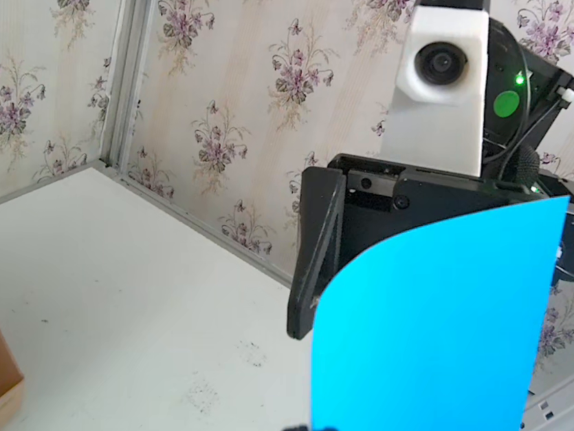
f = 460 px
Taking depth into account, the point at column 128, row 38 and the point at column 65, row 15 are 13.6 centimetres apart.
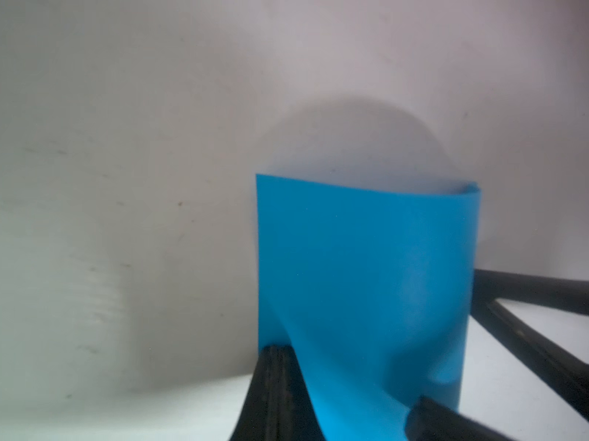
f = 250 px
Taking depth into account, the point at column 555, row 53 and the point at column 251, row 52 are 11.4 centimetres apart.
